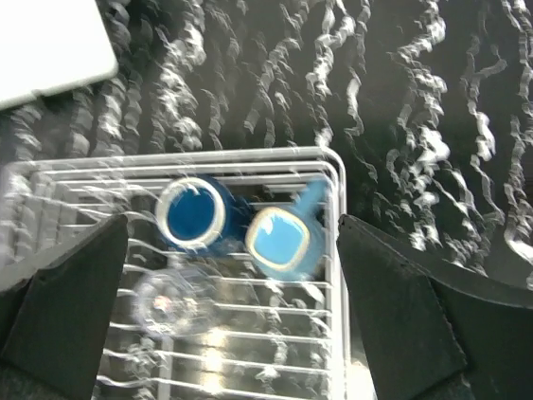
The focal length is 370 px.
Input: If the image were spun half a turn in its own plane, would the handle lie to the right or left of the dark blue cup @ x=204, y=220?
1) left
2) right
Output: 1
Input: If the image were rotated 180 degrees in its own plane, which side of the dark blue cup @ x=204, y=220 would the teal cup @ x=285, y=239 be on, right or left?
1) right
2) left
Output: 2
